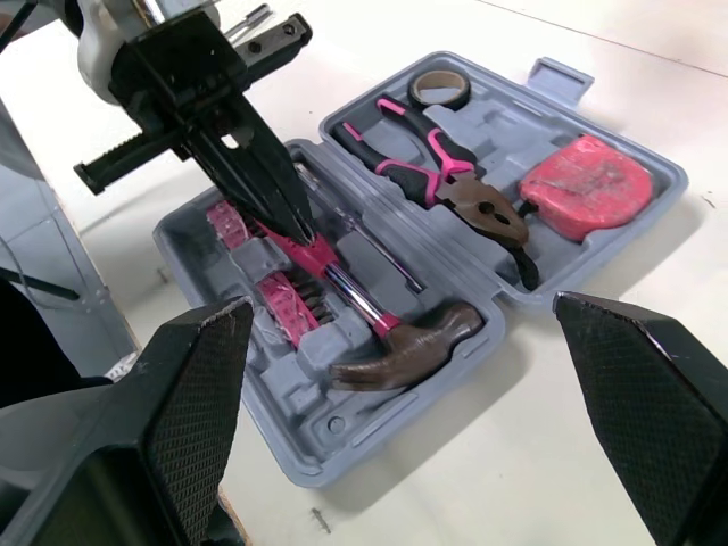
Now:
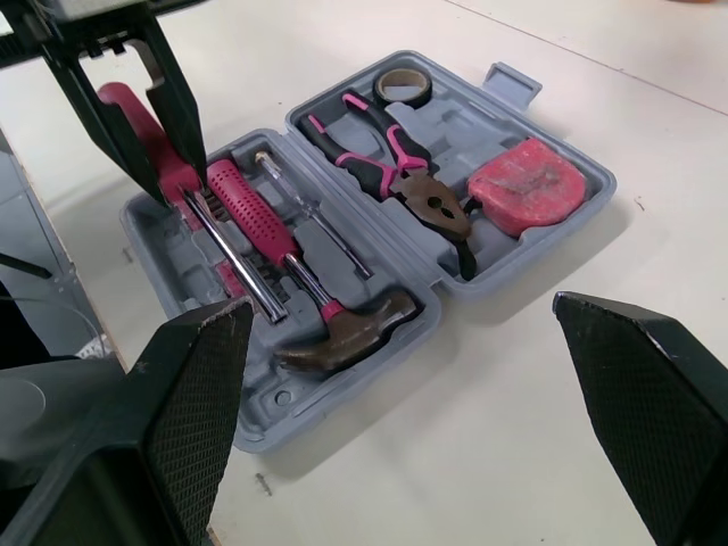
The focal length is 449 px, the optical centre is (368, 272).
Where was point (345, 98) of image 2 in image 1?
[380, 103]
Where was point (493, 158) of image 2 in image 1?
[545, 158]
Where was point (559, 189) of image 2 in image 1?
[623, 187]
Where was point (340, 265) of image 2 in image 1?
[390, 279]
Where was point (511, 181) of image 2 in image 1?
[569, 181]
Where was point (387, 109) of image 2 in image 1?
[425, 113]
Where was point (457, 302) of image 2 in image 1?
[522, 314]
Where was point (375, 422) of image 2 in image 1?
[440, 449]
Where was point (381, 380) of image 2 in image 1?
[443, 402]
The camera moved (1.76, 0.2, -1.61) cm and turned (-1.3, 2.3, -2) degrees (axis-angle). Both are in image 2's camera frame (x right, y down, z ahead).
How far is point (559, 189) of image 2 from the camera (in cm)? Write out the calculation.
In image 1: (623, 187)
Lens distortion: small
Without the rotation = (623, 187) rotated by (1.3, -2.3, 2) degrees = (604, 187)
Disparity in x = 604 − 559 = 45 px
Pixels from centre = 604 − 368 = 236 px
Depth = (focal length × move right − pixels from centre × move ahead) ÷ disparity = (449 × 1.76 − 236 × (-1.61)) ÷ 45 = (790.24 − (-379.96)) ÷ 45 = 1170.2 ÷ 45 = 26.0 cm
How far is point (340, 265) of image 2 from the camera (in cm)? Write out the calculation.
In image 1: (390, 279)
Lens distortion: small
Without the rotation = (390, 279) rotated by (1.3, -2.3, 2) degrees = (372, 269)
Disparity in x = 372 − 340 = 32 px
Pixels from centre = 372 − 368 = 4 px
Depth = (focal length × move right − pixels from centre × move ahead) ÷ disparity = (449 × 1.76 − 4 × (-1.61)) ÷ 32 = (790.24 − (-6.44)) ÷ 32 = 796.68 ÷ 32 = 24.9 cm
